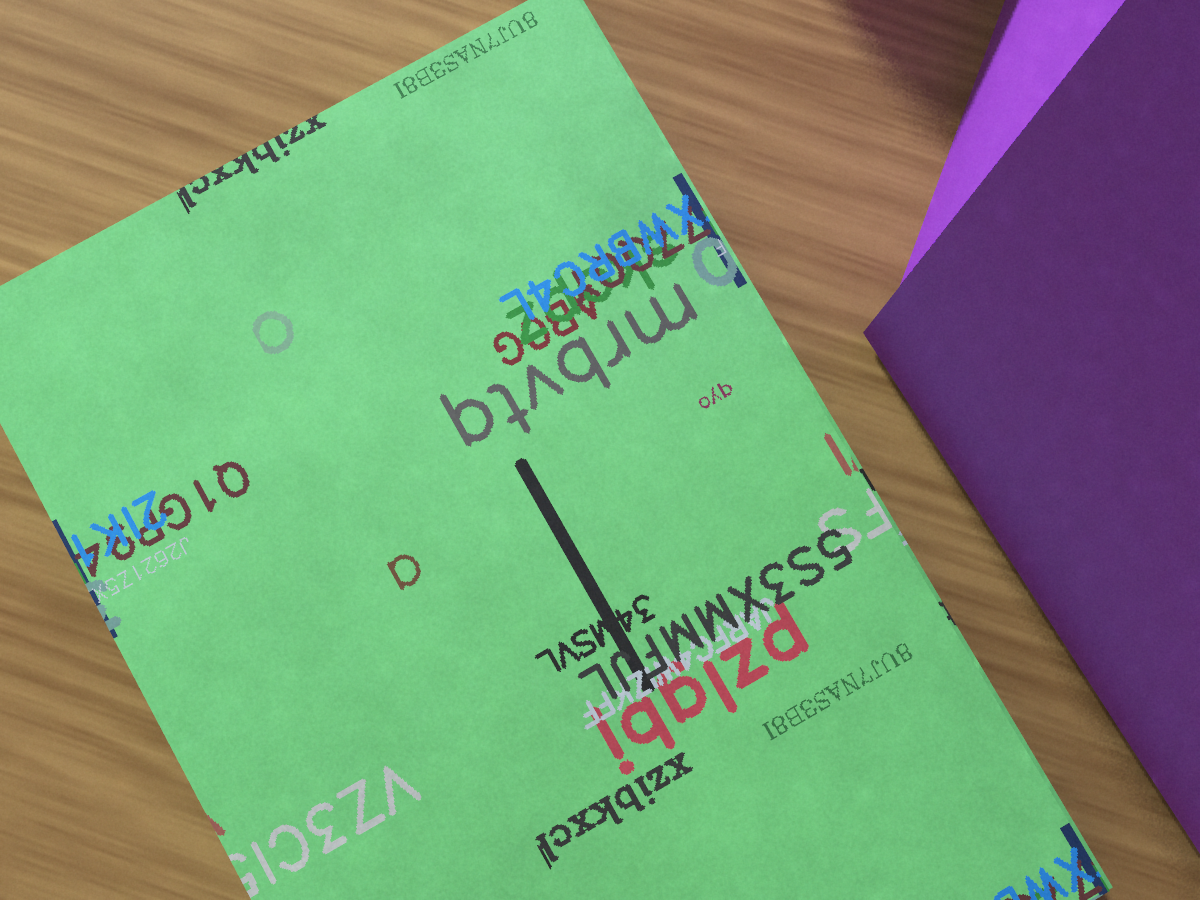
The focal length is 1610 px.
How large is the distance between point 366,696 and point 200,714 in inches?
1.19

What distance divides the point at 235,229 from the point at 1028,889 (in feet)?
0.622

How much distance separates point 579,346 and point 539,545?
38mm

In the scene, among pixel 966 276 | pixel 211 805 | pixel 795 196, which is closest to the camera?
pixel 966 276

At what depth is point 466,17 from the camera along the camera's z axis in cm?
32.2

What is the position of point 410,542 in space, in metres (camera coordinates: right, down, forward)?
(-0.035, 0.017, 0.297)

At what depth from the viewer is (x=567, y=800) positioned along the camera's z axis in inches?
11.43

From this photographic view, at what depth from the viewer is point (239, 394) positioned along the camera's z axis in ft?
0.985

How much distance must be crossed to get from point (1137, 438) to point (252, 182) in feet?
0.565

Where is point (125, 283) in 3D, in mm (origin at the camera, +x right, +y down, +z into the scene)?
(-89, -31, 303)

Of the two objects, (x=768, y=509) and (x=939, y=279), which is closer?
(x=939, y=279)

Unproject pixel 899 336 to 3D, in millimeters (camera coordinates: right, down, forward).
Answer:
(54, -20, 289)

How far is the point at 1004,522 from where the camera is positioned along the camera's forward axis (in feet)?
0.965

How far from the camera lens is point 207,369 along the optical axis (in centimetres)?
30.1

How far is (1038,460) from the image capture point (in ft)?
0.843

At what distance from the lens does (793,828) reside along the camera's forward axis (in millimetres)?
290

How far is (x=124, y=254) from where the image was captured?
30.4 centimetres

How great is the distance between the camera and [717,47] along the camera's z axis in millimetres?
321

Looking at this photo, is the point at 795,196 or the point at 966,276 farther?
the point at 795,196

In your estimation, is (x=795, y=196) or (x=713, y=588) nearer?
(x=713, y=588)

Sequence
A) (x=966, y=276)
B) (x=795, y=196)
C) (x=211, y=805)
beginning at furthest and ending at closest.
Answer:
(x=795, y=196)
(x=211, y=805)
(x=966, y=276)

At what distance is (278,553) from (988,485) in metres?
0.130

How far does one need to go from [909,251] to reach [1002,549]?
6.1 centimetres
